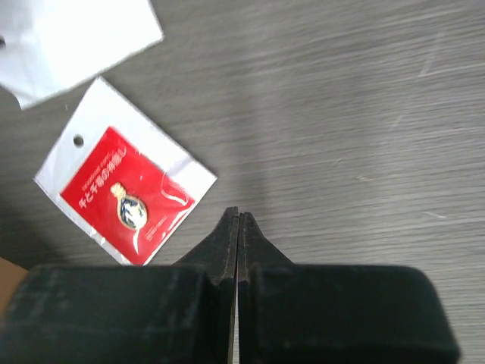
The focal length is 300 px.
**If a horizontal line sweeps up the photo from its bottom edge, which would it touch first, the red card at (137, 233) or the red-and-white packet at (115, 174)?**
the red card

**Suppose the picture is rotated 270 degrees counterclockwise. Is the red card at (137, 233) then in the bottom or top half?**
top

**Swinging the camera left or right: which one points it more at the red card at (137, 233)?**
left

**If you guide a person sharing the camera's view toward the white paper at (61, 42) by clock directions, with 12 straight ahead, is it closer to 3 o'clock or 9 o'clock?**
9 o'clock

